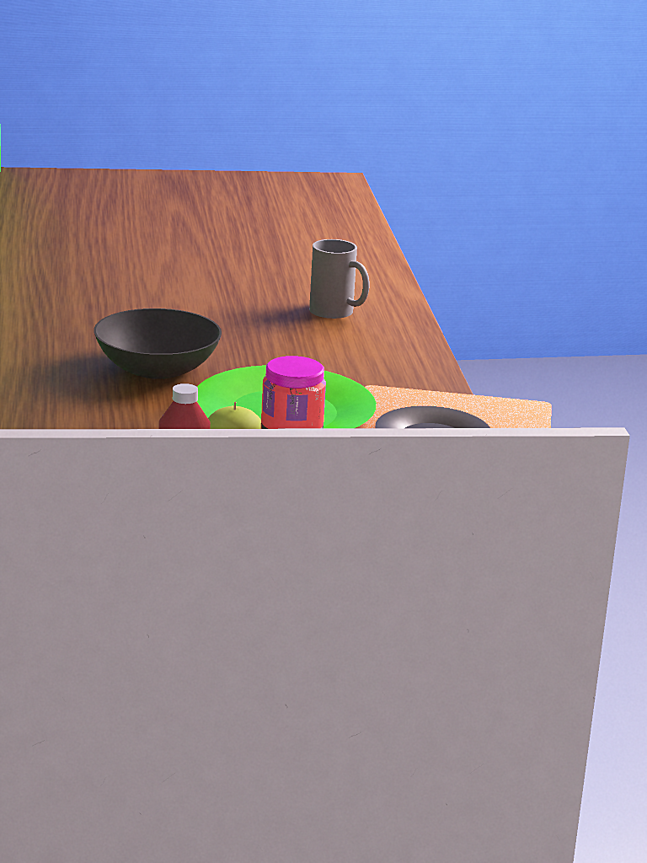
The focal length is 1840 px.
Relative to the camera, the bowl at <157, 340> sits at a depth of 8.7 ft.
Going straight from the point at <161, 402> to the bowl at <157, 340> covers 0.6 ft.
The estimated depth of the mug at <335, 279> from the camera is 9.2 ft.
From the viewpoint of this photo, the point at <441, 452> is 6.1 ft away.
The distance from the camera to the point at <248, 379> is 8.3 ft.
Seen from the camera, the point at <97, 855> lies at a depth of 6.6 ft.
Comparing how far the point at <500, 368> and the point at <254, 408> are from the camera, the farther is the point at <500, 368>.
